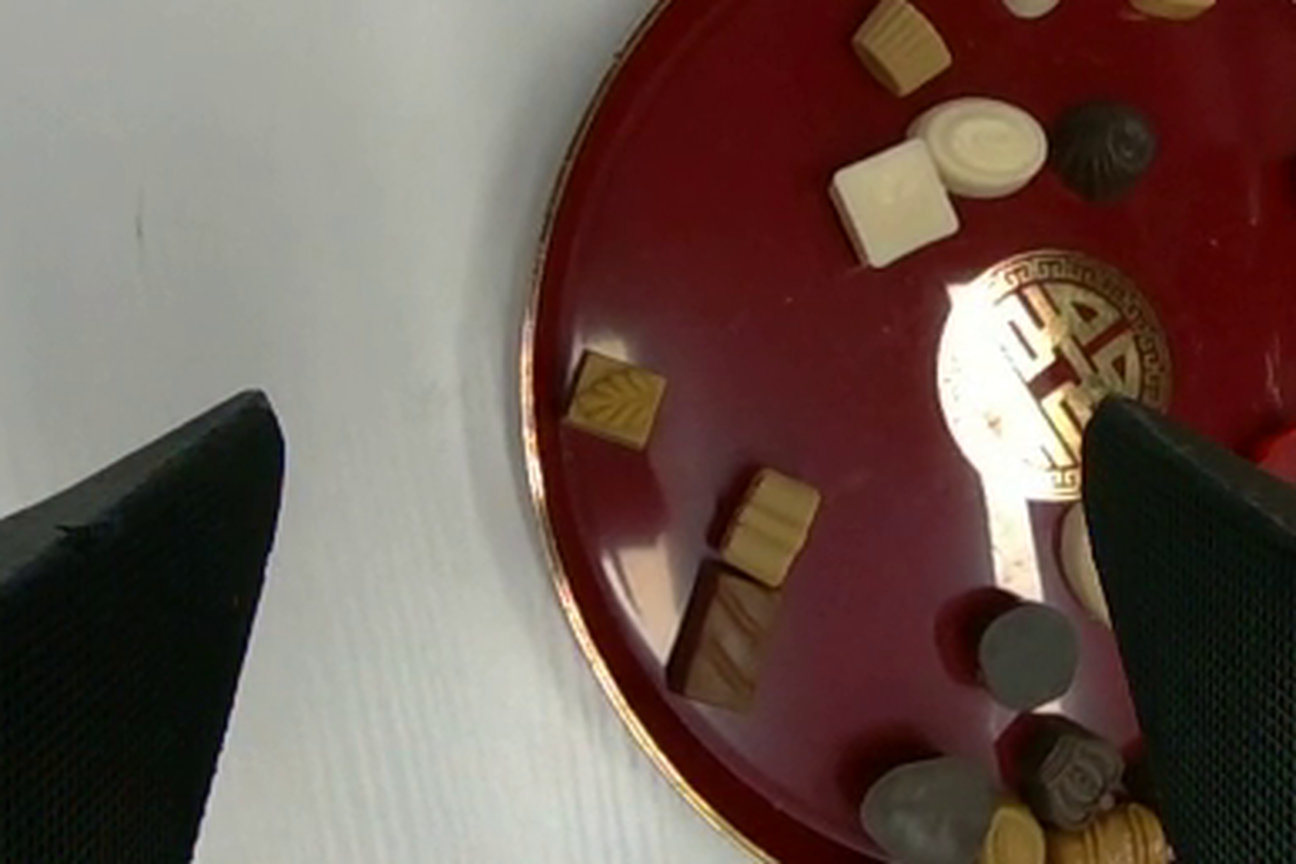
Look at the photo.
Should a centred tool travel away from or towards the left side of the frame to grab the chocolate at (895, 199)? away from
Want the chocolate at (895, 199) farther from the image centre? Push it from which side, left or right? left
